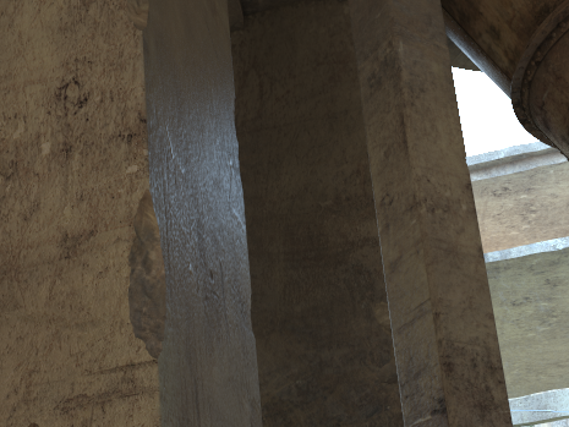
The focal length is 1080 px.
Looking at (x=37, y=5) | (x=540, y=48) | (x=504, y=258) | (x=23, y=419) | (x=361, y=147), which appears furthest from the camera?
(x=504, y=258)

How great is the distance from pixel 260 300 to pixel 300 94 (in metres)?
1.55

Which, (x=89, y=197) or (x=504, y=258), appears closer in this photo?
(x=89, y=197)

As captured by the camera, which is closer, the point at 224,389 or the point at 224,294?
the point at 224,389

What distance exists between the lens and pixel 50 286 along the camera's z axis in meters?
3.27

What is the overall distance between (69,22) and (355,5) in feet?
6.76

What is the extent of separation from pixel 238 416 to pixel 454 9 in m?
3.85

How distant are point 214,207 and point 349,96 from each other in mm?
3697

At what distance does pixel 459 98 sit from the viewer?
23045 millimetres

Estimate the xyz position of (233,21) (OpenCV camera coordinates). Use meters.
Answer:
(-0.38, -1.36, 8.05)

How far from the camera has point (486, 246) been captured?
156ft

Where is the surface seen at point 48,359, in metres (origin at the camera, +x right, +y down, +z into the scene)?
(-0.70, 0.43, 3.15)

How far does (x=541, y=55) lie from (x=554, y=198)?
42.4m

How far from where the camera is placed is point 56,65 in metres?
3.66

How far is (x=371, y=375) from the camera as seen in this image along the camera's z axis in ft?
21.7

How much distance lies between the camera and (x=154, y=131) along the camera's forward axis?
11.6 ft

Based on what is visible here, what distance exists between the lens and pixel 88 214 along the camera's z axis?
3351 millimetres

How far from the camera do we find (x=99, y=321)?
3.16 metres

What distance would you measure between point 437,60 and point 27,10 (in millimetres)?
2080

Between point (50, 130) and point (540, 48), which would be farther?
point (540, 48)

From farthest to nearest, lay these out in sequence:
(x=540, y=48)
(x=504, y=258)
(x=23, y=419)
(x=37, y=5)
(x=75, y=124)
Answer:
(x=504, y=258)
(x=540, y=48)
(x=37, y=5)
(x=75, y=124)
(x=23, y=419)

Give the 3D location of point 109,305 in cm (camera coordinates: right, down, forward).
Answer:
(-52, 27, 318)

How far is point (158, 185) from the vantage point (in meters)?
3.43
